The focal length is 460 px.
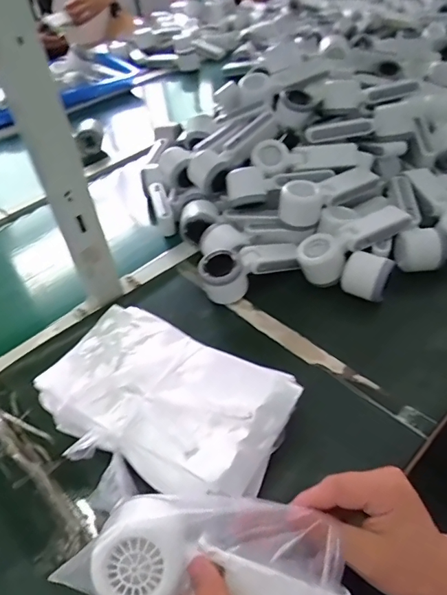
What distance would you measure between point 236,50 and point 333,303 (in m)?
1.039

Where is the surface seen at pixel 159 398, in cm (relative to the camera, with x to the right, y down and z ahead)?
(-6.3, 9.9, 44.5)

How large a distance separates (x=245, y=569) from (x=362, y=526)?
8.6cm

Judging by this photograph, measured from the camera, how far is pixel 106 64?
4.055ft

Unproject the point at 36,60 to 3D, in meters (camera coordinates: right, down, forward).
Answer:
(-0.175, -0.221, 0.425)

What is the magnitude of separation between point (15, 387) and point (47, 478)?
4.85 inches

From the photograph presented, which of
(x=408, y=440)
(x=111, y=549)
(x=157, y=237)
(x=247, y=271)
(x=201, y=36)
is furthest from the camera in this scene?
(x=201, y=36)

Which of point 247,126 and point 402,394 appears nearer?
point 402,394

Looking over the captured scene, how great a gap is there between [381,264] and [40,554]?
1.630ft

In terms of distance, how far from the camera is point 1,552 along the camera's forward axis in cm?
42.3

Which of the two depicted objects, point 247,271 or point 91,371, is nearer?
point 91,371

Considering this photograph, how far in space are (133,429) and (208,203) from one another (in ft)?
1.294

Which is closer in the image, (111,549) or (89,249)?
(111,549)

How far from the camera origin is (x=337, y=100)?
0.811 meters

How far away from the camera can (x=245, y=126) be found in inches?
30.84

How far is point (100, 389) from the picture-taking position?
0.446 m

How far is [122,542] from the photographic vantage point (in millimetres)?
288

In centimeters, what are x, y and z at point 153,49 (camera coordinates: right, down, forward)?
(-21.2, -74.7, 136.7)

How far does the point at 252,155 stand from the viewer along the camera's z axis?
0.719 meters

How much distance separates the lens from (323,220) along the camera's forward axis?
26.16 inches

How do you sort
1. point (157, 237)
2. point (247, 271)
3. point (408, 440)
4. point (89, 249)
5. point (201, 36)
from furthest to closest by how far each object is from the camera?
point (201, 36), point (157, 237), point (247, 271), point (89, 249), point (408, 440)

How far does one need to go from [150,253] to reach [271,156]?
0.822 feet

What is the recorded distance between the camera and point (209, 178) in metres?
0.715
